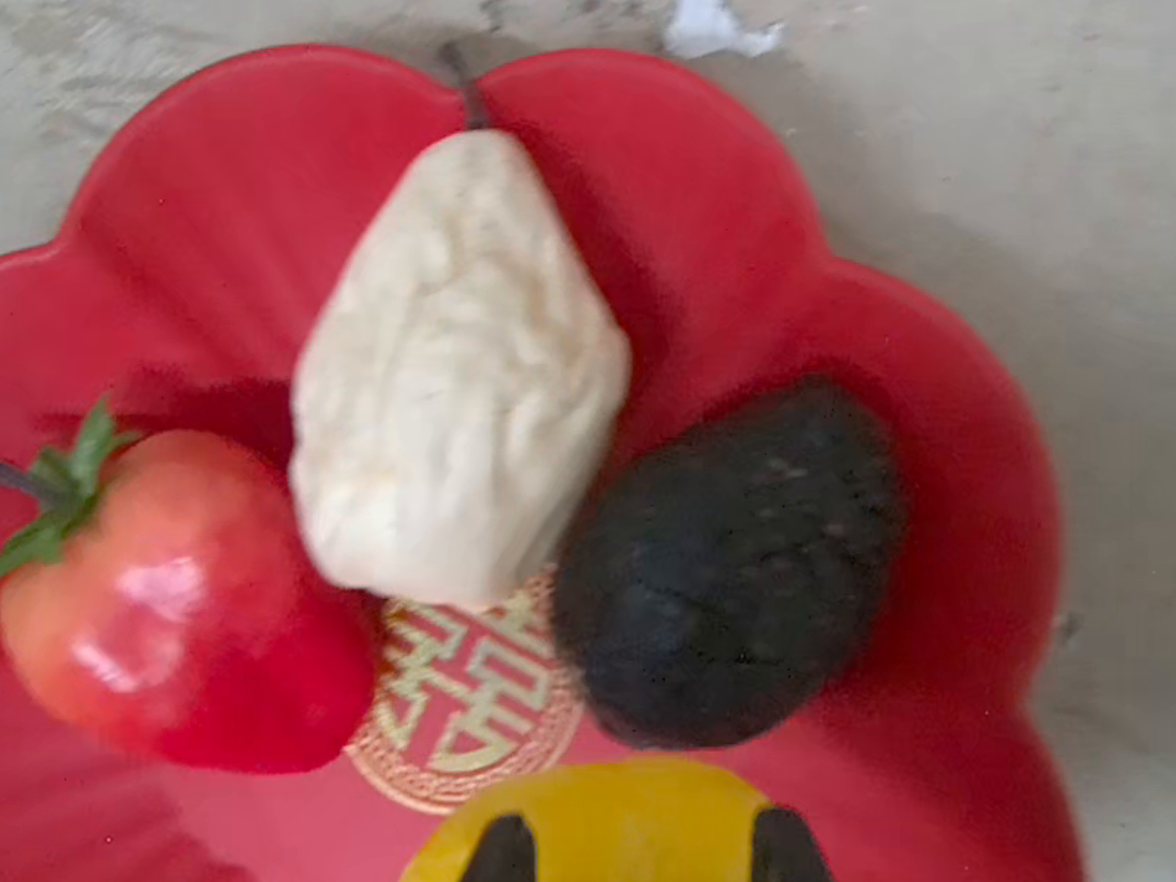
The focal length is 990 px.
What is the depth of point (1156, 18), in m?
0.273
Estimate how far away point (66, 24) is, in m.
0.277
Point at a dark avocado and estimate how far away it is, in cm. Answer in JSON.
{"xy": [734, 552], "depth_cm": 18.3}
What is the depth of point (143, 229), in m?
0.215
